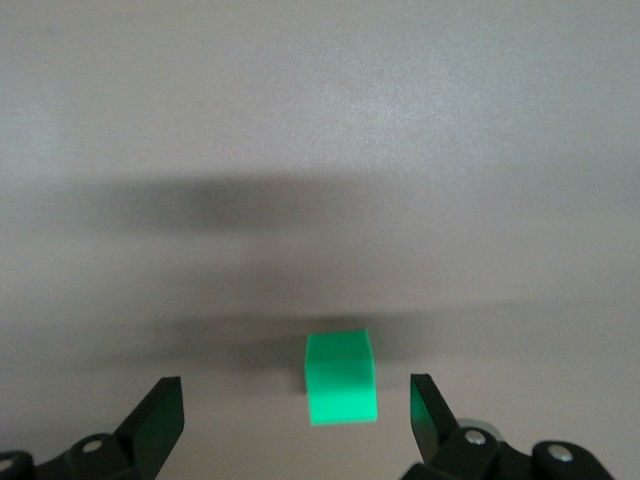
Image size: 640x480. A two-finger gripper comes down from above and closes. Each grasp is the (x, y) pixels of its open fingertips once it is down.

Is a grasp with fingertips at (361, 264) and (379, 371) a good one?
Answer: No

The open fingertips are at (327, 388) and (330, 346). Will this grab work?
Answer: No

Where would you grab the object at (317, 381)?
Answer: [[290, 369], [390, 363]]

